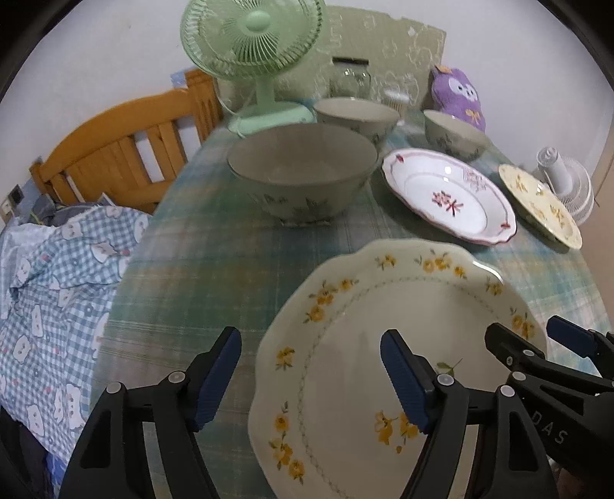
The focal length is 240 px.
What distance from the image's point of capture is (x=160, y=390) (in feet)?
0.202

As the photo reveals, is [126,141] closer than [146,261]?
No

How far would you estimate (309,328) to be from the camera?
13.5 centimetres

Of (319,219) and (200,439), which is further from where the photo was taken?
(319,219)

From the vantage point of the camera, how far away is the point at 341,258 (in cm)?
15.2

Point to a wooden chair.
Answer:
(115,154)

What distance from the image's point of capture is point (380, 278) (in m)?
0.159

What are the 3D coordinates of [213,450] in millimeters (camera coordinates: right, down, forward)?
(-61, 117, 108)

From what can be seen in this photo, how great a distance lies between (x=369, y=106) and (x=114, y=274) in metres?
0.641

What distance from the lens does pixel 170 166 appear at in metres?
0.564

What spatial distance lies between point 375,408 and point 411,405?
0.059 meters

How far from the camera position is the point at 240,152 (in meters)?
0.181

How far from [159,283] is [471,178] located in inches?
15.23

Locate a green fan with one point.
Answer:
(253, 46)

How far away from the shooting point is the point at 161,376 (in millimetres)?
135

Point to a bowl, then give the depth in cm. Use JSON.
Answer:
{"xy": [301, 173], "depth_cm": 22.2}

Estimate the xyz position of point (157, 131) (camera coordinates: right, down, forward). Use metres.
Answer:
(-0.414, -0.372, 0.465)

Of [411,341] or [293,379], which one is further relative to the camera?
[411,341]

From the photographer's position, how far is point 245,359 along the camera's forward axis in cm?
14.9

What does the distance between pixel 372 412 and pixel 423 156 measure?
0.988 ft
